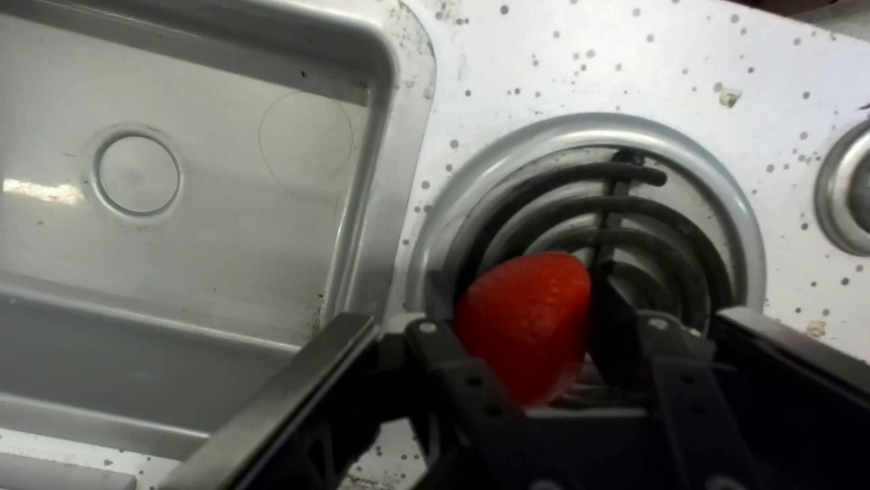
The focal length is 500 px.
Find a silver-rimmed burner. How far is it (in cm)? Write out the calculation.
Pixel: (596, 186)
Endpoints: (430, 209), (758, 228)
Size in the image = sqrt((758 - 430)**2 + (228 - 209)**2) = 329 px
Actual size ~ 11.8 cm
Distance from the camera = focal length * actual size / size in the image = 500 * 11.8 / 329 = 17.9 cm
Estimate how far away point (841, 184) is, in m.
0.189
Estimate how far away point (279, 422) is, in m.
0.086
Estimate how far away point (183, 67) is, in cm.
23.2
